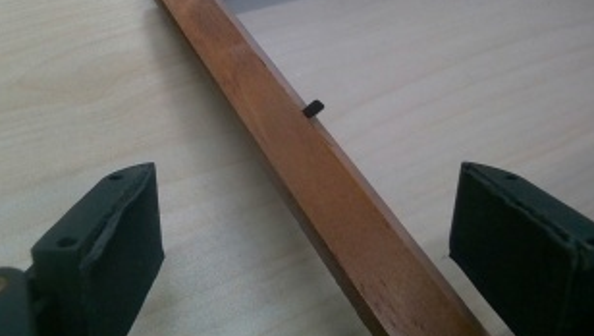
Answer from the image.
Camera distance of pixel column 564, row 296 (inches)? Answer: 2.7
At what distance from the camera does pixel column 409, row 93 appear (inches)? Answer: 7.2
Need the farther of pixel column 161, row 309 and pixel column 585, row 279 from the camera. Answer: pixel column 161, row 309
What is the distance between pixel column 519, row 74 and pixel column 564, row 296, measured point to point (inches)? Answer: 6.3
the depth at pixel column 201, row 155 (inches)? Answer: 5.8
